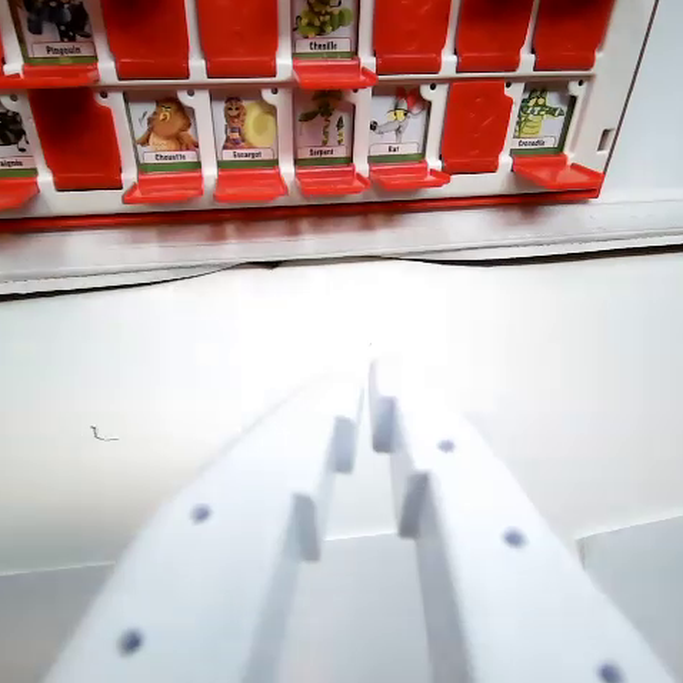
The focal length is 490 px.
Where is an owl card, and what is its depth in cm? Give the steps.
Location: (162, 122)
Edge pixels: (132, 134), (195, 128)
Size in the image = sqrt((195 - 132)**2 + (134 - 128)**2) = 63 px
Actual size ~ 2.5 cm
Depth = focal length * actual size / size in the image = 490 * 2.5 / 63 = 19.4 cm
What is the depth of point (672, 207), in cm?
24.6
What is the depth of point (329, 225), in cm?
22.4
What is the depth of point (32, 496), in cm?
19.5
